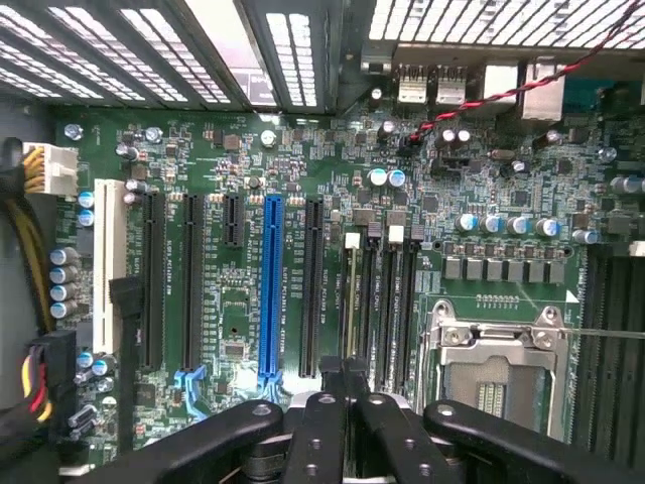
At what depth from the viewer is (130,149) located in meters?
0.195

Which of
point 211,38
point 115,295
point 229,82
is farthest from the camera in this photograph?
point 115,295

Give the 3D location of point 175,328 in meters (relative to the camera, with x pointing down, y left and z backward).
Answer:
(0.042, 0.076, -0.207)

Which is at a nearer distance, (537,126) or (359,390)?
(359,390)

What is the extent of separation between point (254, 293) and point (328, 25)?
133mm

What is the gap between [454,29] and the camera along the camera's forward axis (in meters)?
0.149

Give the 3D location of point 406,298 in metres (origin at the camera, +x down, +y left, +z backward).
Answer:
(0.026, -0.043, -0.201)

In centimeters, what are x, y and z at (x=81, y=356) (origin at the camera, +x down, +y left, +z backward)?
(5.6, 12.3, -20.1)

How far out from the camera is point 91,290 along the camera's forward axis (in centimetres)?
20.7

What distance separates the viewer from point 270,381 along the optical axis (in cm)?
19.6

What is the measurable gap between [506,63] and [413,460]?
6.38 inches

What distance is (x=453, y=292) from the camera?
203 mm

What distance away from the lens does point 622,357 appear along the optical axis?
0.202 metres

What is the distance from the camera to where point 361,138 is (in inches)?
7.83

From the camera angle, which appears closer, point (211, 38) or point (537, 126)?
point (211, 38)

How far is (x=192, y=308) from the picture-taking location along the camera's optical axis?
198mm

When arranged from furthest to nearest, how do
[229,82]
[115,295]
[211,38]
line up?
[115,295] → [229,82] → [211,38]

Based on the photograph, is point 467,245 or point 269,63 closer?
point 269,63

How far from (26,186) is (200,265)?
82 millimetres

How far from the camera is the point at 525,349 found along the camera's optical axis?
199 millimetres

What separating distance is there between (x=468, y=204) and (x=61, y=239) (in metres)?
0.210

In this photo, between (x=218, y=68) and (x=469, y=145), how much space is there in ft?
0.411

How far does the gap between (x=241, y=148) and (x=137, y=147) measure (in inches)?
2.10
